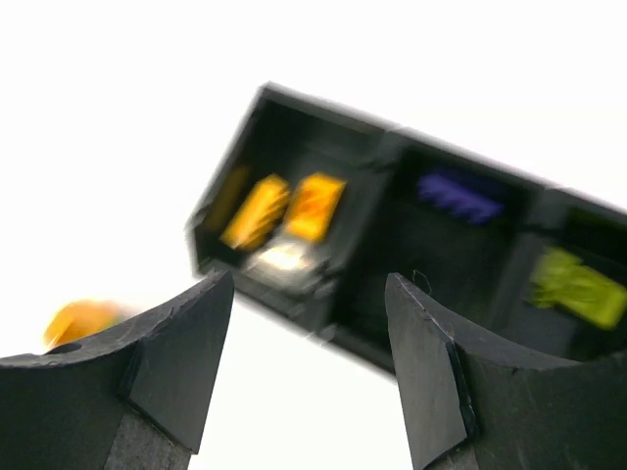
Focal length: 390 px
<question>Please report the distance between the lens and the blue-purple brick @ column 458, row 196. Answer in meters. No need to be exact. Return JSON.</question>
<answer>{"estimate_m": 0.32}</answer>
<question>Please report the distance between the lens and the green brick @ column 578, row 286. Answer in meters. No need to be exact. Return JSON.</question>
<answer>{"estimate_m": 0.30}</answer>
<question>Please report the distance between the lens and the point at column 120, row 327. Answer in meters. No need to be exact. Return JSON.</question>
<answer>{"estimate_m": 0.09}</answer>
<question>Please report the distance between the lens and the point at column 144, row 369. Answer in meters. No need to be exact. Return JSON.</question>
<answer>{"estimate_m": 0.08}</answer>
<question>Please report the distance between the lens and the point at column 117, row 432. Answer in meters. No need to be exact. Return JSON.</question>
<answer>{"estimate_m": 0.07}</answer>
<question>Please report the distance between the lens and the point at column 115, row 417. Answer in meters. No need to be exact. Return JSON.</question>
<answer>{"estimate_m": 0.07}</answer>
